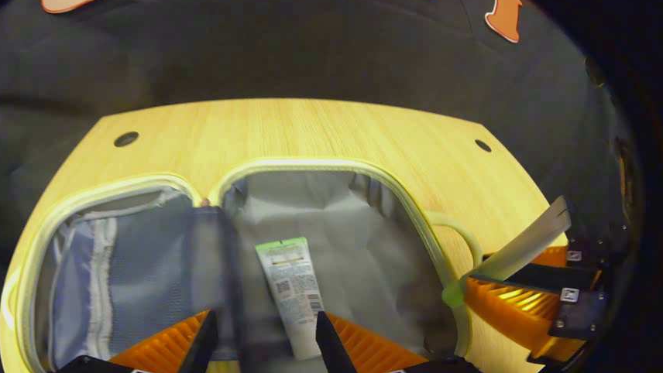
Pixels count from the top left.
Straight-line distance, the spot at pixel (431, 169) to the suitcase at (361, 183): 21.9 centimeters.
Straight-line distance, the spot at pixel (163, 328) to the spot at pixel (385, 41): 64.4 centimeters.
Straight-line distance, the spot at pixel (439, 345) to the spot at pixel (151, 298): 30.1 centimeters.
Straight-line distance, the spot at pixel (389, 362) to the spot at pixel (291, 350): 15.3 centimeters.
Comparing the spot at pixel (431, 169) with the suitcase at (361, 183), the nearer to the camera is the suitcase at (361, 183).
